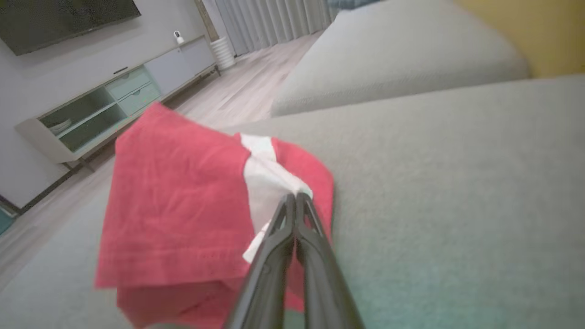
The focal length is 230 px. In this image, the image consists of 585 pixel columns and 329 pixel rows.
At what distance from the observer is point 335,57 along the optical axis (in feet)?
1.943

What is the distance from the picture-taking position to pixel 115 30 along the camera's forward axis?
2129 mm

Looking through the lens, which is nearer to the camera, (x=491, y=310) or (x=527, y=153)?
(x=491, y=310)

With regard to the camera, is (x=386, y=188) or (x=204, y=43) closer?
(x=386, y=188)

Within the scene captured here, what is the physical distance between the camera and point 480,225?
139mm

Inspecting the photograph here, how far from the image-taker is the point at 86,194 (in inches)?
55.94

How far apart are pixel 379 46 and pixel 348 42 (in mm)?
148

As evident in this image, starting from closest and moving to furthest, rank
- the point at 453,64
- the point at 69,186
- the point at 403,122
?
the point at 403,122 → the point at 453,64 → the point at 69,186

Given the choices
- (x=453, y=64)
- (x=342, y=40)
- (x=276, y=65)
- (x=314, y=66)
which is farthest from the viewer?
(x=276, y=65)

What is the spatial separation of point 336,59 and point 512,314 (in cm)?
60.7

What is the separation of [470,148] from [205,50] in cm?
318.8

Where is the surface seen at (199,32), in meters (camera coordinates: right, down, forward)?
(-1.284, -2.084, 3.054)

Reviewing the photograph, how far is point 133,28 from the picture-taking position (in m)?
2.285

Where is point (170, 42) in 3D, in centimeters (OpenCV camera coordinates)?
(-148.1, -170.6, 267.0)

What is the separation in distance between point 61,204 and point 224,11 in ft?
11.254

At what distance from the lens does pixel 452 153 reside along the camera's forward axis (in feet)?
0.625

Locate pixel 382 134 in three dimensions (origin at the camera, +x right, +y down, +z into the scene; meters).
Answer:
(0.099, -0.054, 0.247)

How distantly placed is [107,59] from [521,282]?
2992 mm

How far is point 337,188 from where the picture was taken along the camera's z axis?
0.665 ft

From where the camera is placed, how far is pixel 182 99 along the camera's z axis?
2578 millimetres

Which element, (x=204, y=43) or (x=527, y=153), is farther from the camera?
(x=204, y=43)

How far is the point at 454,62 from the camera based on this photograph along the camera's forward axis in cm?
41.7

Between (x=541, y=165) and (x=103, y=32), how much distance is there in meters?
3.066
